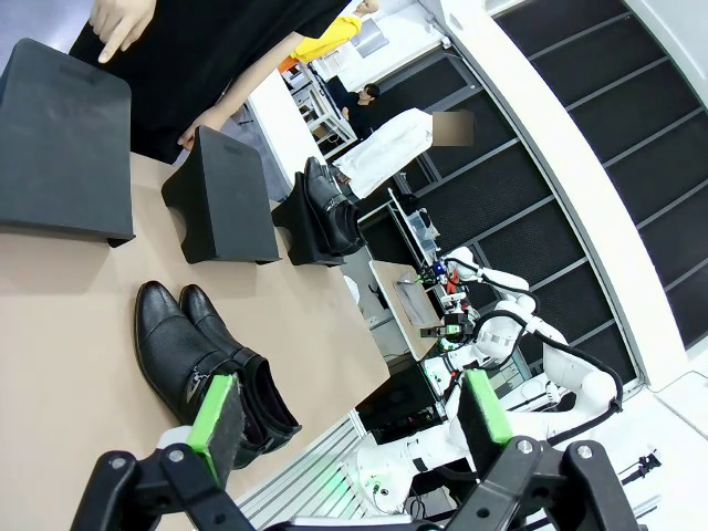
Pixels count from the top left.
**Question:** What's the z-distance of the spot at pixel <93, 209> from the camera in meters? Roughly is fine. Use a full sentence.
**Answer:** Relative to the camera, the spot at pixel <93, 209> sits at a depth of 0.4 m.

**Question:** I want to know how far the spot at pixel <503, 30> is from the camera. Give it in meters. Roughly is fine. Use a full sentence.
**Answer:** As far as I can tell, the spot at pixel <503, 30> is 4.1 m from the camera.

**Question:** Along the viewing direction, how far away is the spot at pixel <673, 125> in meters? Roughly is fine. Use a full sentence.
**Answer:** The camera sees the spot at pixel <673, 125> at a depth of 3.2 m.

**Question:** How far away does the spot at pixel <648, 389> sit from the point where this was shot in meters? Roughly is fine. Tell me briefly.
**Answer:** The depth of the spot at pixel <648, 389> is 3.4 m.

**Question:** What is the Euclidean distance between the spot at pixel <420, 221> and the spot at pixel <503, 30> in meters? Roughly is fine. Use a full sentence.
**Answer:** The distance from the spot at pixel <420, 221> to the spot at pixel <503, 30> is 2.7 m.

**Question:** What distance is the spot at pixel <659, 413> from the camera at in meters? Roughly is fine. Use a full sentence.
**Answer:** The depth at the spot at pixel <659, 413> is 2.8 m.

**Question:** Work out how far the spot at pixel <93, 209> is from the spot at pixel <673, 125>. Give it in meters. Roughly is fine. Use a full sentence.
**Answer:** The 3D distance between the spot at pixel <93, 209> and the spot at pixel <673, 125> comes to 5.0 m.

